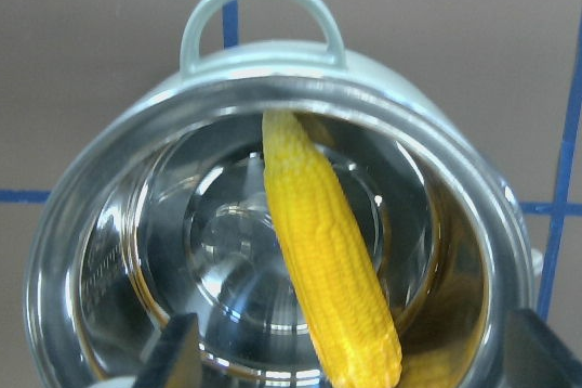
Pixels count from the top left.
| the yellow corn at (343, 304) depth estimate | 0.278 m. |
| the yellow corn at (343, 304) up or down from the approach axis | Down. |
